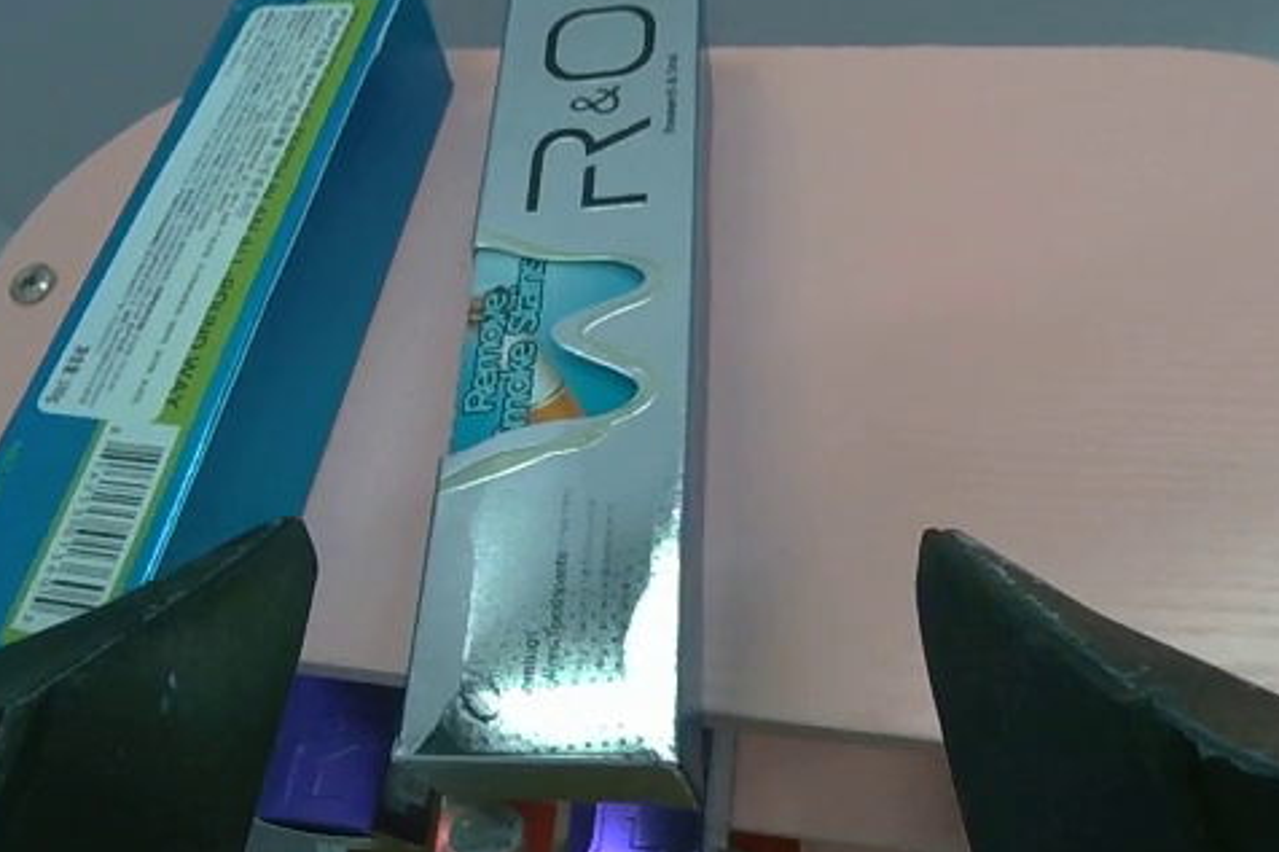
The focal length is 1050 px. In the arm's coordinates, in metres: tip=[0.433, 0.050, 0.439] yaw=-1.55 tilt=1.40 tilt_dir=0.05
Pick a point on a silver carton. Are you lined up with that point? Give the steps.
Silver carton: at (552, 689)
Spot straight below the gripper: (645, 612)
Error right in the image ≈ -0.015 m
Error up in the image ≈ -0.012 m
Image right, in the arm's axes = (cos(yaw), sin(yaw)) = (cos(-1.55), sin(-1.55)) = (0.021, -1.000)
Image up, in the arm's axes = (-sin(yaw), cos(yaw)) = (1.000, 0.021)
Move = error right × image right + error up × image up = -0.015 × (0.021, -1.000) + (-0.012) × (1.000, 0.021) = (-0.012, 0.015) m
New position = tip + move = (0.433, 0.050) + (-0.012, 0.015) = (0.421, 0.065) m
Length of the move = √((-0.012)² + 0.015²) = 0.019 m
Lined up (within 0.02 m)? 0.019 < 0.02, so yes
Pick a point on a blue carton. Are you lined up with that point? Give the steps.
Blue carton: at (170, 426)
Spot straight below the gripper: (645, 612)
Error right in the image ≈ -0.094 m
Error up in the image ≈ 0.043 m
Image right, in the arm's axes = (cos(yaw), sin(yaw)) = (cos(-1.55), sin(-1.55)) = (0.021, -1.000)
Image up, in the arm's axes = (-sin(yaw), cos(yaw)) = (1.000, 0.021)
Move = error right × image right + error up × image up = -0.094 × (0.021, -1.000) + 0.043 × (1.000, 0.021) = (0.041, 0.095) m
New position = tip + move = (0.433, 0.050) + (0.041, 0.095) = (0.474, 0.145) m
Length of the move = √(0.041² + 0.095²) = 0.103 m
Lined up (within 0.02 m)? 0.103 ≥ 0.02, so no
